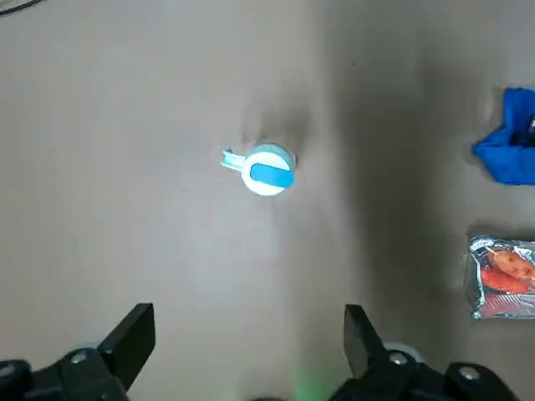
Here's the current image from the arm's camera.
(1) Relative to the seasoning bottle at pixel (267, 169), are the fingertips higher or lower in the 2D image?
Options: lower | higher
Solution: lower
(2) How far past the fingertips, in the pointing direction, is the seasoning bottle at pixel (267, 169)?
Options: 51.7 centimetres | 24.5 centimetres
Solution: 24.5 centimetres
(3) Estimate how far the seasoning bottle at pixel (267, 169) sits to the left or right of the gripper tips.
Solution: Right 0.2 centimetres.
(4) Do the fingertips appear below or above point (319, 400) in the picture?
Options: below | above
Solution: above
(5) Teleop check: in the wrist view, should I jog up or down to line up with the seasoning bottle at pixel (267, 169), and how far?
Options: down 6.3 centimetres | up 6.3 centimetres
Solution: up 6.3 centimetres
